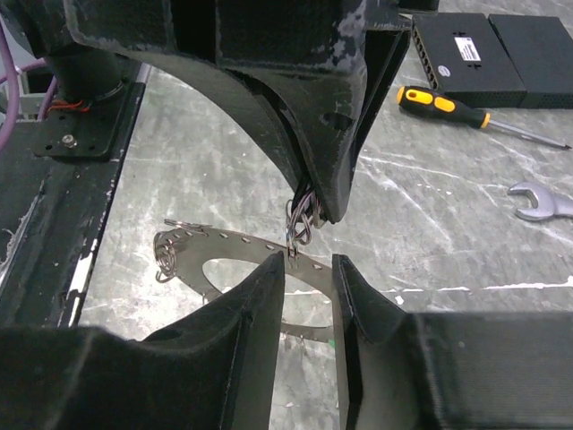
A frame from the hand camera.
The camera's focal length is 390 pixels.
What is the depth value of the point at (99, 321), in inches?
Somewhere near 12.4 in.

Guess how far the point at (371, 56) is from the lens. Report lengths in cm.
Approximately 12.1 cm.

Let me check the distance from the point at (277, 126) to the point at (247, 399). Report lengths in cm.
Roughly 7.0 cm in a straight line.

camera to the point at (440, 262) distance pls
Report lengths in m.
It's roughly 0.335 m from the lens.

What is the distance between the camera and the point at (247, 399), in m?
Roughly 0.080 m.

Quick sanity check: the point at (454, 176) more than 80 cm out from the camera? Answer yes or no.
No.

